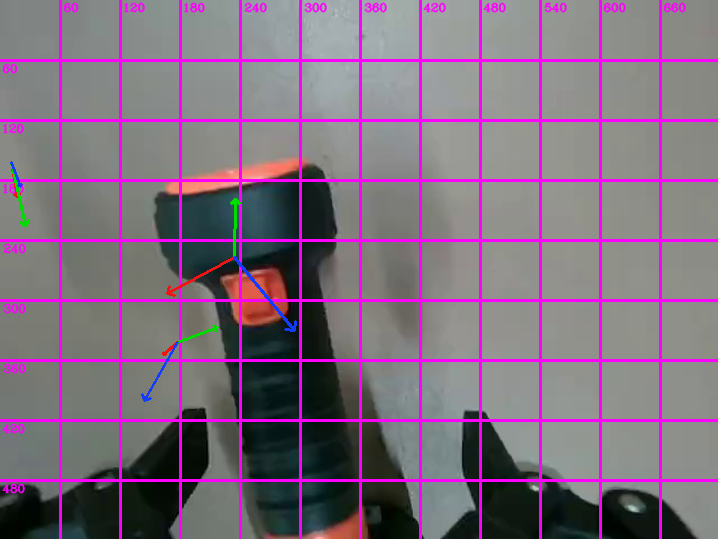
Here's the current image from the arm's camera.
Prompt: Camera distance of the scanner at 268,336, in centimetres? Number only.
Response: 12

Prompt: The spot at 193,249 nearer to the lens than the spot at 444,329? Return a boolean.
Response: true

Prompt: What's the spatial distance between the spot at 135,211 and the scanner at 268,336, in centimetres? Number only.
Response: 10

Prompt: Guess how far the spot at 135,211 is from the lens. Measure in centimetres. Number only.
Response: 17

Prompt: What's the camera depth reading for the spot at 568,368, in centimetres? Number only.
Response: 20

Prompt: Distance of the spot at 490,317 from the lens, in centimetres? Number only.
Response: 19

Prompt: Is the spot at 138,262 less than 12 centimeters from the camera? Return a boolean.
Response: false

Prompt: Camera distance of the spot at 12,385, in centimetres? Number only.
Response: 18

